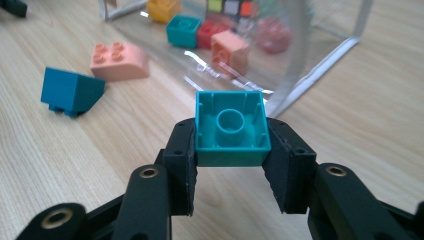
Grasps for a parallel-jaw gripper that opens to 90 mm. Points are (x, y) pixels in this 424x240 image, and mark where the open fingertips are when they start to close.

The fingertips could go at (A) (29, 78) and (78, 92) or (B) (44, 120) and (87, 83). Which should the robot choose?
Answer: B

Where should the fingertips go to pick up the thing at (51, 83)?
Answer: [[25, 106], [125, 83]]

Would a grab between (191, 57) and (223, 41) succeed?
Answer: No

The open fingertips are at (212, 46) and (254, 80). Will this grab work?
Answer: Yes

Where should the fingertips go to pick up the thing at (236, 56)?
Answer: [[206, 79], [252, 50]]

